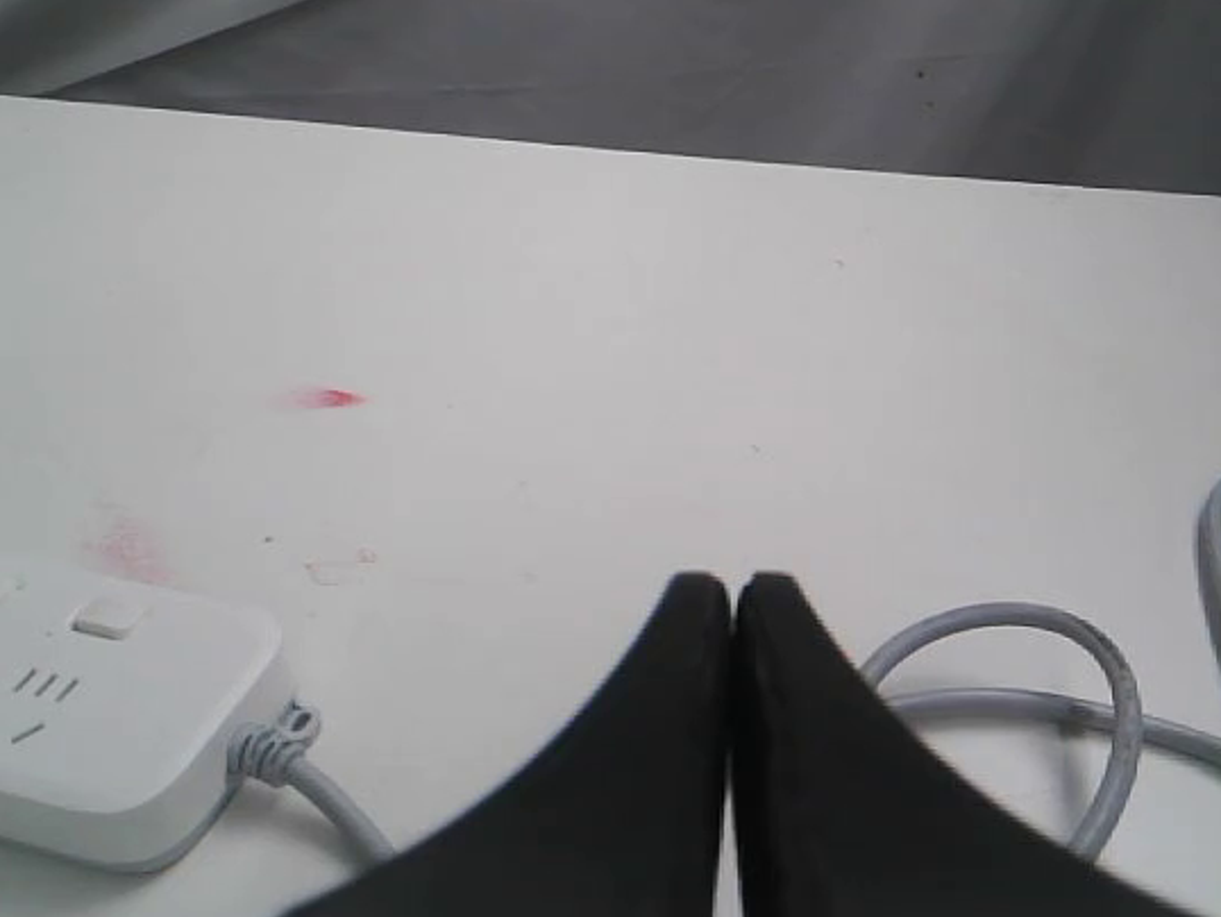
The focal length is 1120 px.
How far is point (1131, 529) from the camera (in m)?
0.418
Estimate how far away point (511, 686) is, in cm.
34.1
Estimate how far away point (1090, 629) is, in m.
0.352
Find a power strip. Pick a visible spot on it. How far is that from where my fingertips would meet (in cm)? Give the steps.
Where the fingertips would meet: pixel (732, 713), depth ≈ 12.0 cm
Power strip: pixel (125, 682), depth ≈ 29.4 cm
Forward = object depth - fingertip depth = 29.4 - 12.0 = 17.4 cm
Right of the fingertips ≈ -15.5 cm
Down from the fingertips ≈ 4.0 cm
Distance = √(forward² + right² + down²) = √(17.4² + (-15.5)² + 4.0²) = 23.6 cm
